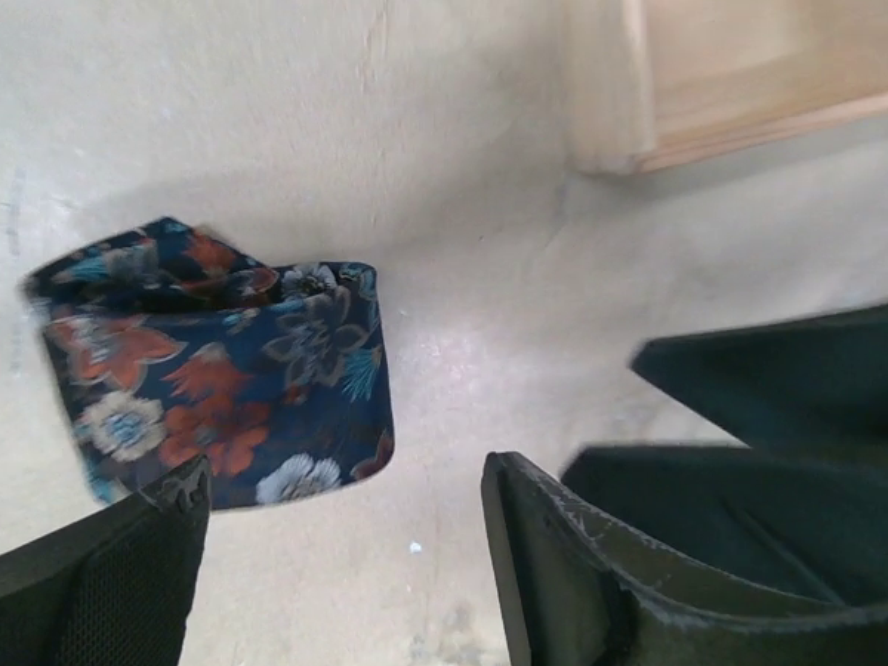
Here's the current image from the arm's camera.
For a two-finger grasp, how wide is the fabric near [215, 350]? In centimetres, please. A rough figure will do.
About 10 cm
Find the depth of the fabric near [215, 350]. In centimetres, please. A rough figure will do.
About 18 cm
